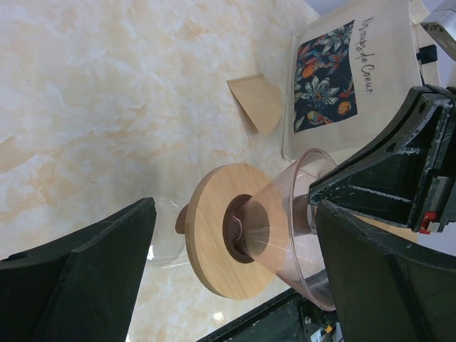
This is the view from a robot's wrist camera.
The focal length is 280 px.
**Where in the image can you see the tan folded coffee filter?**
x=256, y=103

